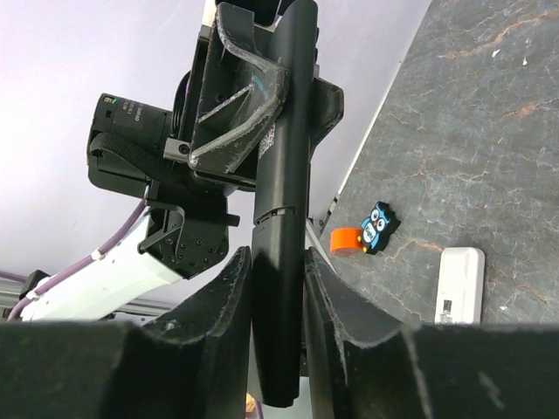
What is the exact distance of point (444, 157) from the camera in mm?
470

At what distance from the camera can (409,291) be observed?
1.560ft

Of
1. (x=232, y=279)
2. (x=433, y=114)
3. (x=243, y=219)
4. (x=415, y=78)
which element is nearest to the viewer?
(x=232, y=279)

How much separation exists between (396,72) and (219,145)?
0.541 meters

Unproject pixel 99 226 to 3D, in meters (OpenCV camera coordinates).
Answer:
(-0.340, 0.032, 0.712)

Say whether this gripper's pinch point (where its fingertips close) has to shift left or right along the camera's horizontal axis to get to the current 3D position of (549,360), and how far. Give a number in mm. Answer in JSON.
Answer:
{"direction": "right", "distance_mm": 24}

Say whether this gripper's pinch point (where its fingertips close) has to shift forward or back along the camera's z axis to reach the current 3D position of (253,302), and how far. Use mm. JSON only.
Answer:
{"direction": "back", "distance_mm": 21}

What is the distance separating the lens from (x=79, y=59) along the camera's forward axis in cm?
57.7

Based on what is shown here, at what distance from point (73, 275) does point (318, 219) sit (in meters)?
0.501

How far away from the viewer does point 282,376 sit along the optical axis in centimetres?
11.8

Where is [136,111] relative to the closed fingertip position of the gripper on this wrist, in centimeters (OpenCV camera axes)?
(-10.5, -8.9, 12.8)

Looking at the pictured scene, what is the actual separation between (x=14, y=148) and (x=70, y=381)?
2.391 ft

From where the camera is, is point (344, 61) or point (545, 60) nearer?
point (545, 60)

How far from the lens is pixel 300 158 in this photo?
0.139m

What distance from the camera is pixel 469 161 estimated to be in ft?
1.417

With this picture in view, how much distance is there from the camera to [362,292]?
22.24 inches

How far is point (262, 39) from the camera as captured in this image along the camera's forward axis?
0.206 metres

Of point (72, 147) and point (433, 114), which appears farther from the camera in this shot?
point (72, 147)

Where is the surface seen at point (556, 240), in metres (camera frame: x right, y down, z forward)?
(0.242, 0.027, 0.324)

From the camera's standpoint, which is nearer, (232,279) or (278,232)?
(232,279)

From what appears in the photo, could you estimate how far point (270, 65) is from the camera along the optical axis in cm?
14.5

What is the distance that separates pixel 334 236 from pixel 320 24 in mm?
355

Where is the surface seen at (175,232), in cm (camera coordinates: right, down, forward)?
(-8.7, 1.9, 31.6)

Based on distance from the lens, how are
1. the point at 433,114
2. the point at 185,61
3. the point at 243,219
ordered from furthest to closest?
the point at 243,219, the point at 185,61, the point at 433,114

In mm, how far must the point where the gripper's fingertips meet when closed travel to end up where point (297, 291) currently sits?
27

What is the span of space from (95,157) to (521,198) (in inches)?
14.96

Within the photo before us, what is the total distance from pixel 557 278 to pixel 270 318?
0.309 m
